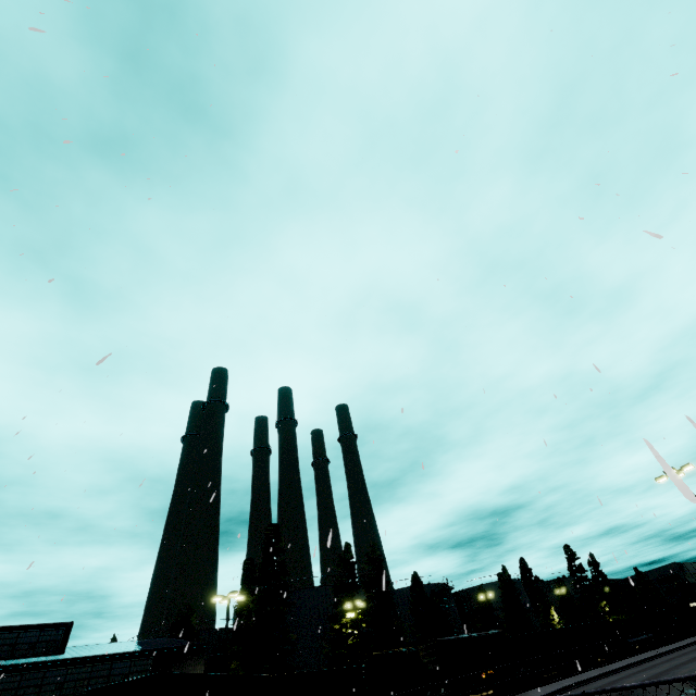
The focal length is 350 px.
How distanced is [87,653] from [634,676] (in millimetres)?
43154

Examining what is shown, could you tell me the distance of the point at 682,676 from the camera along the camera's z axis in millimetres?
3141

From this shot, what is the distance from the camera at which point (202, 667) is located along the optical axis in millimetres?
27844

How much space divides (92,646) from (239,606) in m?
13.5

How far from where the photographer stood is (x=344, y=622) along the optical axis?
3831 cm

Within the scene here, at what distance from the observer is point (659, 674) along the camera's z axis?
25922 mm

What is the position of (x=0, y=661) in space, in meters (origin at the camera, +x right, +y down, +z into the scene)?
(-24.06, 21.72, 24.09)

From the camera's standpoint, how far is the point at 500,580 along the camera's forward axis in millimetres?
62125

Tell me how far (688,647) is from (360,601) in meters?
44.7

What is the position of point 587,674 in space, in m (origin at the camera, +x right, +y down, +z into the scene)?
(24.94, 33.98, 36.19)

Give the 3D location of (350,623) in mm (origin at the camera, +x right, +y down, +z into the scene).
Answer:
(297, 30153, 38062)

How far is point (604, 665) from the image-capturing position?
43.9 m

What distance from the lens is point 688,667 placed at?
26203 millimetres

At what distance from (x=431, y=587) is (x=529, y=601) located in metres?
27.0

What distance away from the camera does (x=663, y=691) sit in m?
19.8

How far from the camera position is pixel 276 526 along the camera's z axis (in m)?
43.8
